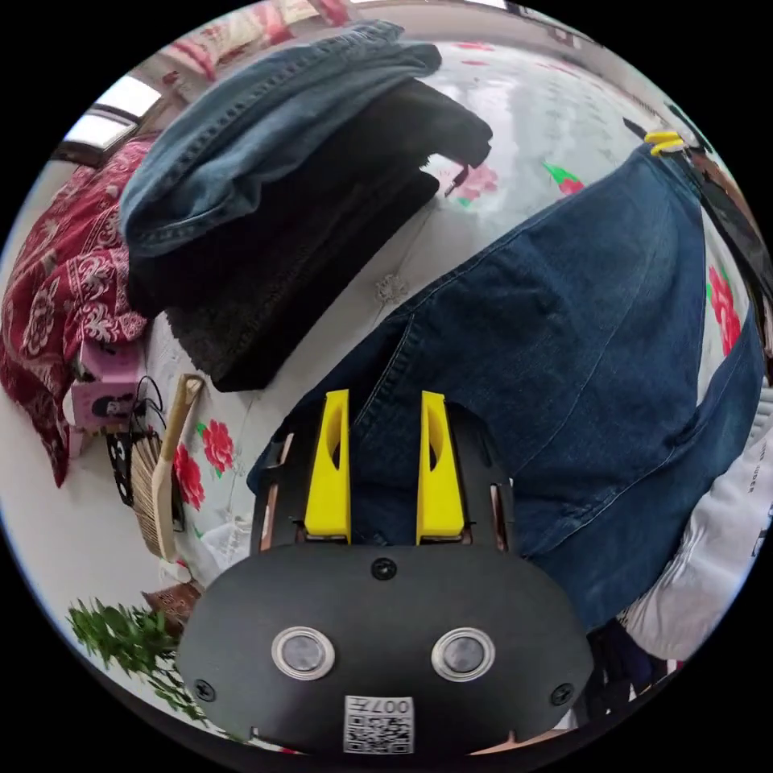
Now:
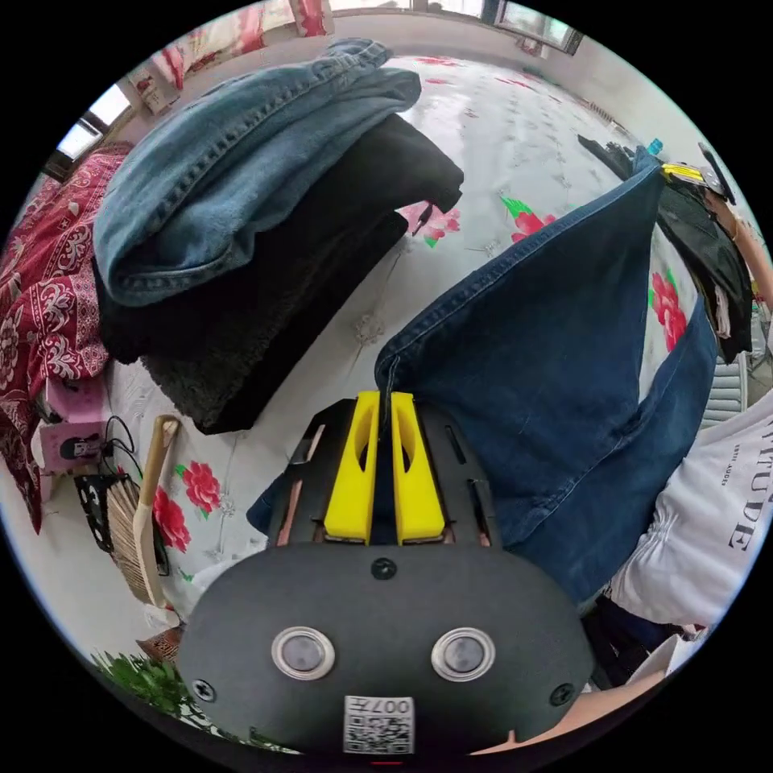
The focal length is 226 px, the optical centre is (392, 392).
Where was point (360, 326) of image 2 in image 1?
[382, 285]
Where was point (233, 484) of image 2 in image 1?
[245, 445]
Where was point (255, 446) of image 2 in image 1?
[267, 408]
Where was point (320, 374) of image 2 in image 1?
[337, 336]
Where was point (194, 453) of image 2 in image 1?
[214, 412]
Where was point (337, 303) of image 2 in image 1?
[360, 263]
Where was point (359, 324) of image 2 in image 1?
[381, 284]
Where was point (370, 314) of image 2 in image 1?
[394, 274]
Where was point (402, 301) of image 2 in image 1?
[430, 261]
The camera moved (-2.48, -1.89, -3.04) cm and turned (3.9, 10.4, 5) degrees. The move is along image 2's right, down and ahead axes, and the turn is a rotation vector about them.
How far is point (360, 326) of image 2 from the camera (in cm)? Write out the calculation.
Match in image 1: (382, 285)
Lens distortion: small
Without the rotation = (382, 285) rotated by (-3.9, -10.4, -5) degrees = (332, 304)
Disparity in x = 332 - 360 = -28 px
Pixels from centre = 332 - 392 = -60 px
Depth = (focal length * move right - pixels from centre * move ahead) / disparity = (226 * (-2.48) - (-60) * (-3.04)) / (-28) = (-560.48 - 182.4) / (-28) = -742.88 / (-28) = 26.5 cm
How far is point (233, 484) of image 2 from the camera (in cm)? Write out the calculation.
Match in image 1: (245, 445)
Lens distortion: too large to triangulate
Depth ≈ 27.4 cm
